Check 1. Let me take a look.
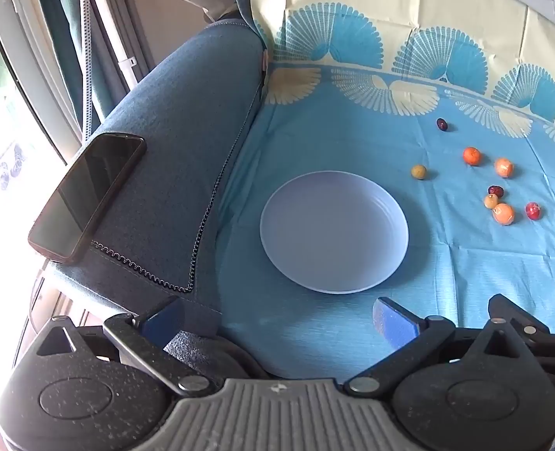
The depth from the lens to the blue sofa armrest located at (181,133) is 13.5 inches.
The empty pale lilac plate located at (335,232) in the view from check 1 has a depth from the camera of 15.3 inches.
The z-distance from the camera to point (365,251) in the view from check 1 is 14.4 inches.
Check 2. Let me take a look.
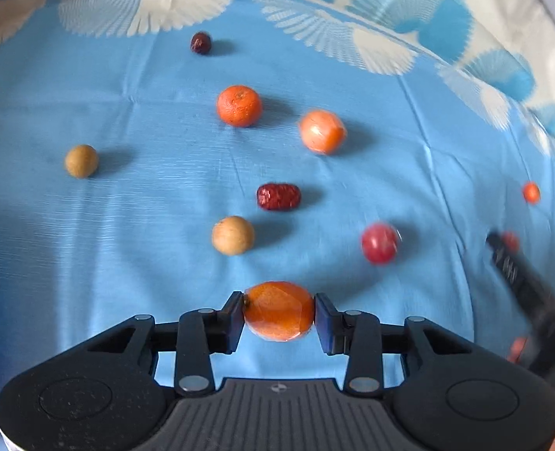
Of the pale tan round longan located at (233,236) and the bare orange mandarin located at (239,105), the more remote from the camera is the bare orange mandarin.
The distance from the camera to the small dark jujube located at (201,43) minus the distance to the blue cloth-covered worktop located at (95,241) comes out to 3.0 inches.
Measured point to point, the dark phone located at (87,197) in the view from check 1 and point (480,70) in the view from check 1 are 33.4 inches apart.
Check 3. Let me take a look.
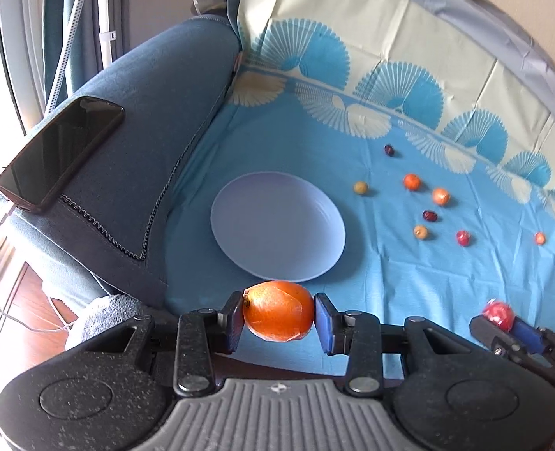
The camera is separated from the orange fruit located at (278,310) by 4.9 inches.
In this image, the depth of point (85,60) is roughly 24.6 inches.
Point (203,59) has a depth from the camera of 18.8 inches.
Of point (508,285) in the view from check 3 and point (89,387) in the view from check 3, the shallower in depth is point (89,387) in the view from check 3.
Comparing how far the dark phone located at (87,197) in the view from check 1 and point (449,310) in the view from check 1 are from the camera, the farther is point (449,310) in the view from check 1.
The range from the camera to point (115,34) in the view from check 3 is 22.7 inches.
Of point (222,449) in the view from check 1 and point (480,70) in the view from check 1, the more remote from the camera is point (480,70) in the view from check 1.
